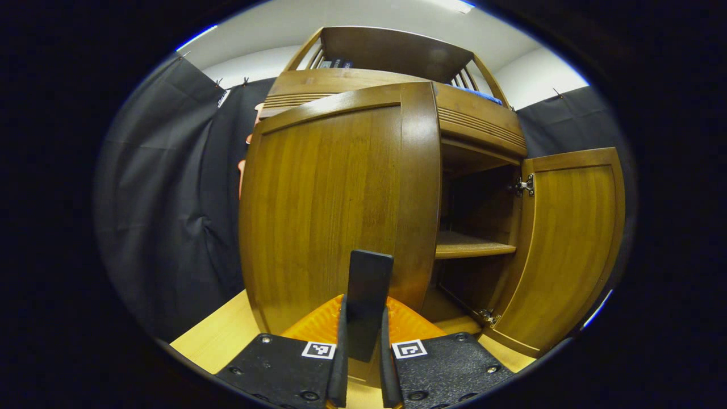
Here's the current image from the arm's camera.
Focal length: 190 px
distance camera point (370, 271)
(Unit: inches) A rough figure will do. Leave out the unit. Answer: 4
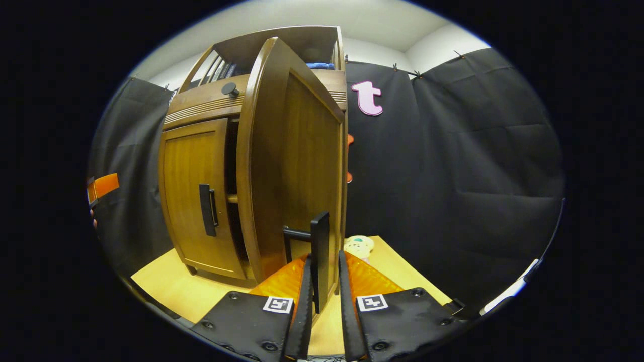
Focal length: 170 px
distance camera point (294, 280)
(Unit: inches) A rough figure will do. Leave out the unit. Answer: 4
